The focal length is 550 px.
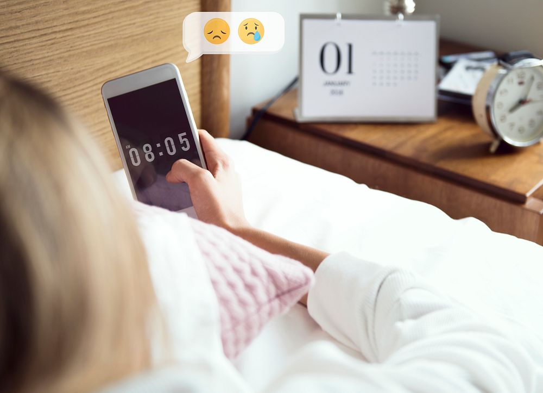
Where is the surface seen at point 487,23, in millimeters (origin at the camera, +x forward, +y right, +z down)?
(1357, 534, -426)

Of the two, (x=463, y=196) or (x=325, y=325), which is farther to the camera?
(x=463, y=196)

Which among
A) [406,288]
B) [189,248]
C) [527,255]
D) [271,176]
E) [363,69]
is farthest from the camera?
[363,69]

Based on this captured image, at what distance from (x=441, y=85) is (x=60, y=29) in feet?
2.49

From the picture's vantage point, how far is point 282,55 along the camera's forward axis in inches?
48.0

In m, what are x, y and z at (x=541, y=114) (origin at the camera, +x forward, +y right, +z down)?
(0.93, 0.45, -0.14)

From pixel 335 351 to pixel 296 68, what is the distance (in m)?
1.02

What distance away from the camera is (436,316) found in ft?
1.41

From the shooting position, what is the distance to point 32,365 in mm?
240

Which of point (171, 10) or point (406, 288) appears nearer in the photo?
point (406, 288)

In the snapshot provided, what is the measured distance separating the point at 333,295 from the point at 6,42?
0.47m

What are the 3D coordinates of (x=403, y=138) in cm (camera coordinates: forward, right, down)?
(98, 24, -10)

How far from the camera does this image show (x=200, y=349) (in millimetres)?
306

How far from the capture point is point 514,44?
1325 mm

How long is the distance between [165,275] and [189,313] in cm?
3

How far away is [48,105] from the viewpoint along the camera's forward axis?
10.9 inches

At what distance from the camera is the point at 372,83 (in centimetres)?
103

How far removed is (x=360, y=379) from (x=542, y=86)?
782 millimetres

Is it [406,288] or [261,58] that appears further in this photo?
[261,58]

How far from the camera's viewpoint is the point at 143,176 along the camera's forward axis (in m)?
0.65

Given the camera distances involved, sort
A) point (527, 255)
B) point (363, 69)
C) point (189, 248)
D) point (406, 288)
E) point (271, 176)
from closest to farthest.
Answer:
point (189, 248) → point (406, 288) → point (527, 255) → point (271, 176) → point (363, 69)

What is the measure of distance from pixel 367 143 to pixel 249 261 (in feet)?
2.01

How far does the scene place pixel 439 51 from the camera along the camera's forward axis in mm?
1344
